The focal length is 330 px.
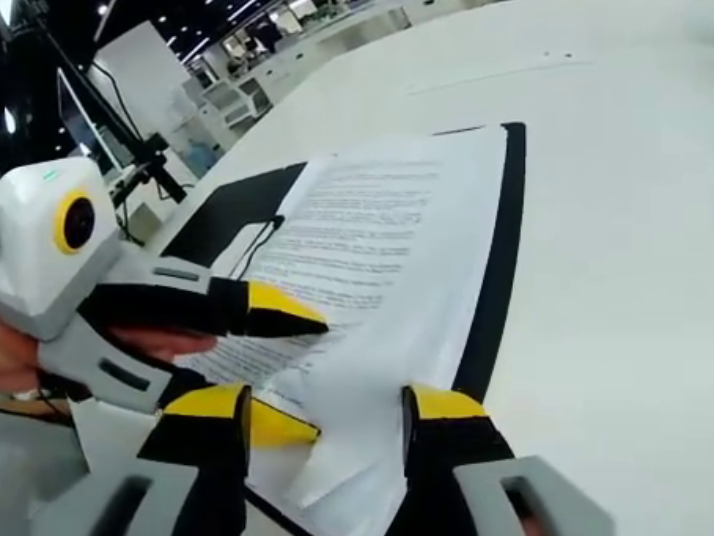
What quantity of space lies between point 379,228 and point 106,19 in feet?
15.108

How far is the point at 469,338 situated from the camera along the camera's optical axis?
15.2cm

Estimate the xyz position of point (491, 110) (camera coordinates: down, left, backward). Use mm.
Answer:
(-149, -135, -280)

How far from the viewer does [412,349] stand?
153 mm

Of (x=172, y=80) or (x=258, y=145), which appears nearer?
(x=258, y=145)

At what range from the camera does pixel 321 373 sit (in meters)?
0.166

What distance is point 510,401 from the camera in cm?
12.4

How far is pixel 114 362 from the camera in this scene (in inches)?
4.44

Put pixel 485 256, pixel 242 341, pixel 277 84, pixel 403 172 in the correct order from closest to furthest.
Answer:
pixel 485 256 < pixel 242 341 < pixel 403 172 < pixel 277 84

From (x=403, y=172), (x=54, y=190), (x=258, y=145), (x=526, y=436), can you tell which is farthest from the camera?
(x=258, y=145)

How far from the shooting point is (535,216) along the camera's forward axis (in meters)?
0.180

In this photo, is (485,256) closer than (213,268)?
Yes

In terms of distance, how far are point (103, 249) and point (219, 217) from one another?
314 mm

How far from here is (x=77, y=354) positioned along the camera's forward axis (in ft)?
0.340

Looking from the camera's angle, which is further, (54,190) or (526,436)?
(526,436)

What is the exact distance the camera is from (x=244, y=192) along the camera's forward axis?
44.4 centimetres

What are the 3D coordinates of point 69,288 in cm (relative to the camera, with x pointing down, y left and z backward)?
(1.1, 12.3, -10.4)

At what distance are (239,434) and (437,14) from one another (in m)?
2.382

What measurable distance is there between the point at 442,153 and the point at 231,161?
499 millimetres

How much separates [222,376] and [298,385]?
0.067m

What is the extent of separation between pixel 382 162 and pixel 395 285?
145 millimetres

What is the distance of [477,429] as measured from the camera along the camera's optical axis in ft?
0.268

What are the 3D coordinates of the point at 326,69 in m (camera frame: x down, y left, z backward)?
(-0.583, 0.078, -0.853)
